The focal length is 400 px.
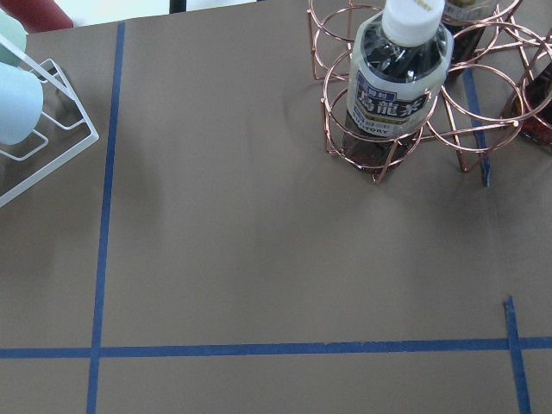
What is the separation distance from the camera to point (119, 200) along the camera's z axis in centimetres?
44.9

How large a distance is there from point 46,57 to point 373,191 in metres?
0.447

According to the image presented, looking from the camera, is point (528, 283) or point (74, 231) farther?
point (74, 231)

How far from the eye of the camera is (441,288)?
0.377 m

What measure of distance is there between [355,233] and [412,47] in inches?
8.15

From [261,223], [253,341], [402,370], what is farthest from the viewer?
[261,223]

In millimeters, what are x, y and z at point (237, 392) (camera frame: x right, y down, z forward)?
(-37, 173, 381)

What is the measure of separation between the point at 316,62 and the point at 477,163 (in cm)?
20.6

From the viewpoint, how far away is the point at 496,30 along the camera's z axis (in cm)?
36.9

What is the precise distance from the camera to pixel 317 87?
44.7cm

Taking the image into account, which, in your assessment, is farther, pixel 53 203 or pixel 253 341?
pixel 53 203

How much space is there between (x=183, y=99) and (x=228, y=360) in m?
0.292

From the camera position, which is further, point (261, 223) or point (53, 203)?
point (53, 203)

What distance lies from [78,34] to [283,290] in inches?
16.57

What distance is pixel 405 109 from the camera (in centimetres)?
26.2

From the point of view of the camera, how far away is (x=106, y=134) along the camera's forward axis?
0.473 meters

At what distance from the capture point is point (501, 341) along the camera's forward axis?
1.175 feet

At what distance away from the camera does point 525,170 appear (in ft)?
1.284

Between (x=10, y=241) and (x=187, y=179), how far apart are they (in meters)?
0.217

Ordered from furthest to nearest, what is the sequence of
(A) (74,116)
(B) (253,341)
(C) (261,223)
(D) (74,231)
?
(A) (74,116) > (D) (74,231) > (C) (261,223) > (B) (253,341)

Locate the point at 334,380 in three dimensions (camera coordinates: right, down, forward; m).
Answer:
(0.053, 0.158, 0.371)

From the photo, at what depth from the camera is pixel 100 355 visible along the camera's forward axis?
0.408 m

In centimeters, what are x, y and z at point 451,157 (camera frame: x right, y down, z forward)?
(17.7, -5.3, 40.6)
